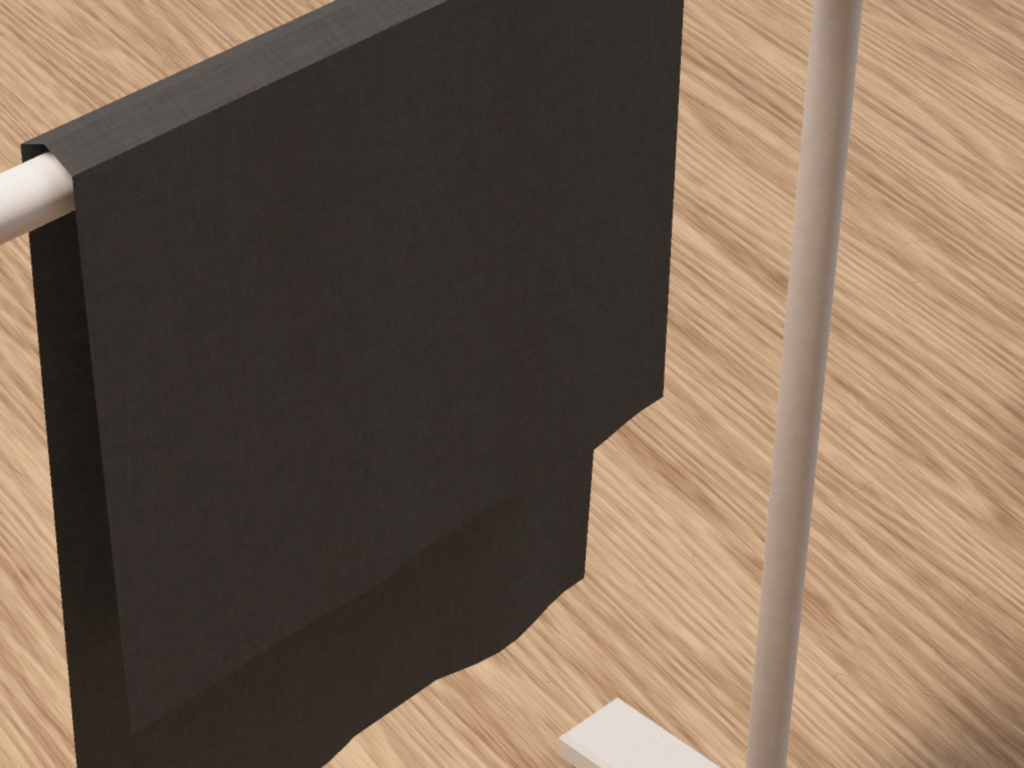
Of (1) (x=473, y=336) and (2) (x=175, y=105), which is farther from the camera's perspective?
(1) (x=473, y=336)

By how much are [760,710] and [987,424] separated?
0.282 metres

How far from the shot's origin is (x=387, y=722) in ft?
3.460

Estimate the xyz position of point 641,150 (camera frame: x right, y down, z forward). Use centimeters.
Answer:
(3.3, -5.9, 75.5)

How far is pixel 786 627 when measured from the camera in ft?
3.067

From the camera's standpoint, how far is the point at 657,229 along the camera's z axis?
2.547 ft

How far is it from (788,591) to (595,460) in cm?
26.0

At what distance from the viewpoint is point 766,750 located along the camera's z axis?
0.967 meters

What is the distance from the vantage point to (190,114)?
633mm

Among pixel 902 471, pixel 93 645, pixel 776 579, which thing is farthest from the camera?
pixel 902 471

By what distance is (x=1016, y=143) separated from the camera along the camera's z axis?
1374 mm

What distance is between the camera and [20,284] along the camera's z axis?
49.93 inches

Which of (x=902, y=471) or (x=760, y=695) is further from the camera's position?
(x=902, y=471)

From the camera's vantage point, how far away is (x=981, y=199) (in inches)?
52.56

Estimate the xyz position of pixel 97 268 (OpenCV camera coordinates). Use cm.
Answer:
(-8.8, -2.5, 63.0)

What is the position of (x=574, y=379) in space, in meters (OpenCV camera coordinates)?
(0.016, -0.001, 0.773)

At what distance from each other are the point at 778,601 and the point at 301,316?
28.9 cm

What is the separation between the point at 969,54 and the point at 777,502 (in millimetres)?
584

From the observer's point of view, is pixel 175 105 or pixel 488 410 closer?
pixel 175 105

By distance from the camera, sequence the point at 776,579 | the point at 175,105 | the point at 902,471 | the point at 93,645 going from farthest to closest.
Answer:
the point at 902,471 → the point at 776,579 → the point at 93,645 → the point at 175,105

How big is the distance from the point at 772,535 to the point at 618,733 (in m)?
0.148

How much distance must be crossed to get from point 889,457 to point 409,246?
514 mm

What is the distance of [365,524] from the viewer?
0.734 metres
